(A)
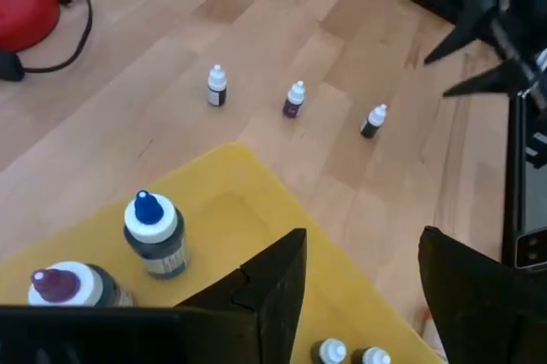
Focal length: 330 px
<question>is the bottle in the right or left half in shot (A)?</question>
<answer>left</answer>
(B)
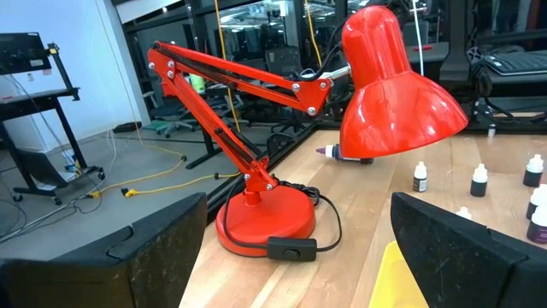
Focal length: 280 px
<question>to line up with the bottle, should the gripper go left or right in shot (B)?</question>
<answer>right</answer>
